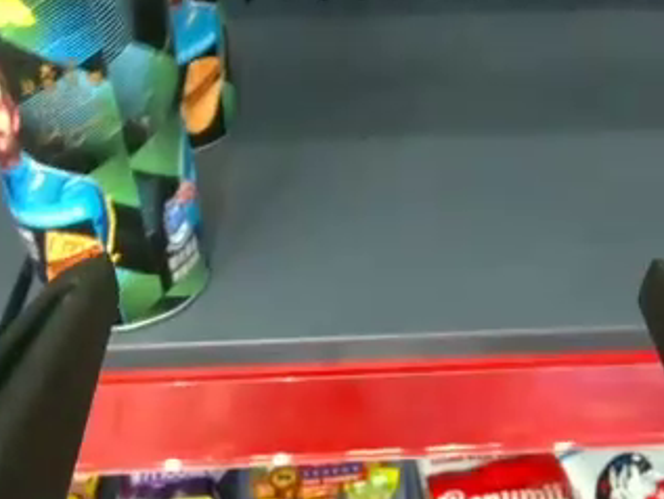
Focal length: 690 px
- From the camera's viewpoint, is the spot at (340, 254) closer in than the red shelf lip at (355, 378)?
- no
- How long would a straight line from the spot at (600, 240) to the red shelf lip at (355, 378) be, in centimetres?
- About 12.9 centimetres.
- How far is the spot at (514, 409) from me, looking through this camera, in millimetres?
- Roughly 256 millimetres from the viewpoint.
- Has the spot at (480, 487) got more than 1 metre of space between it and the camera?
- no
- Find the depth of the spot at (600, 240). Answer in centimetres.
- Close to 29.9 centimetres.
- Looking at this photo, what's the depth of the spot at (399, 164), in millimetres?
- The camera is 342 millimetres from the spot at (399, 164).
